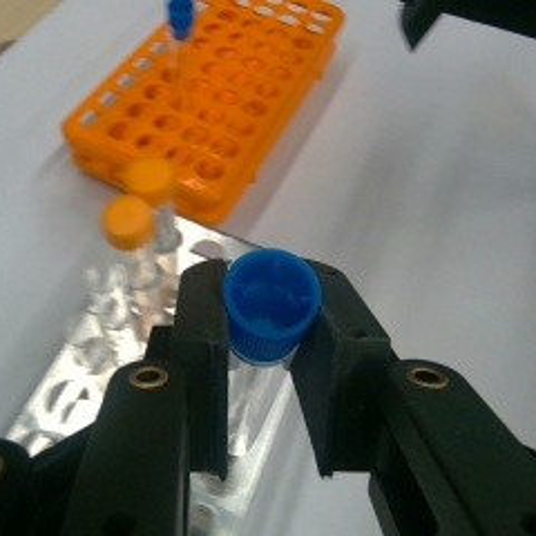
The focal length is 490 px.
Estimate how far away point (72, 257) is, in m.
0.329
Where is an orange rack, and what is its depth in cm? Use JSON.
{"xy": [195, 106], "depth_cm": 34.3}
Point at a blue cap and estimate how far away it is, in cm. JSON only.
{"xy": [271, 291], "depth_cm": 9.5}
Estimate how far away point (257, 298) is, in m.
0.096
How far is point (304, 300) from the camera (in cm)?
9.1
